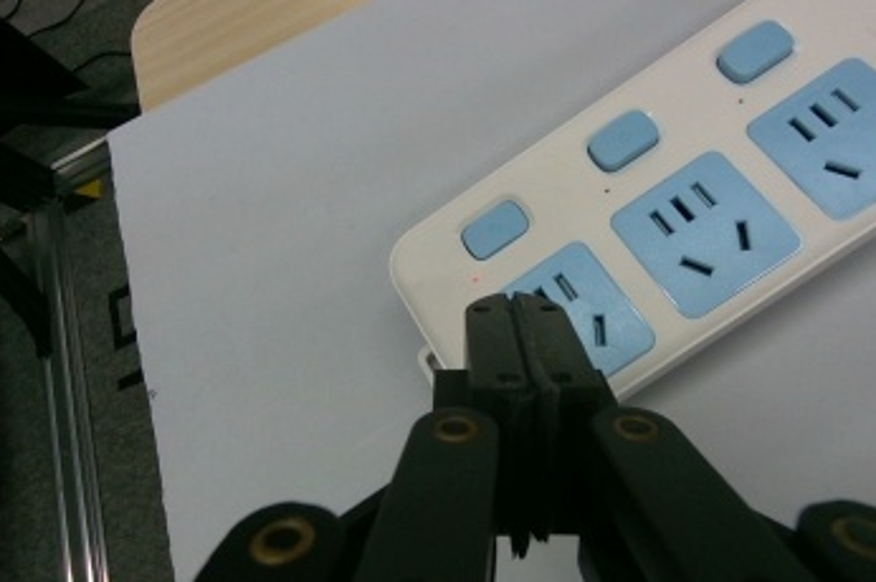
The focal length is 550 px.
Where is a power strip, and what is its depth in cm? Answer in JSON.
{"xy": [813, 117], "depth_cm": 13.8}
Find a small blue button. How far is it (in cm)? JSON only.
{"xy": [763, 46], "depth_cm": 14.5}
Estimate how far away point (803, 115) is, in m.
0.139
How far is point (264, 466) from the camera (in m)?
0.181
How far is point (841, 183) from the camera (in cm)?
13.2
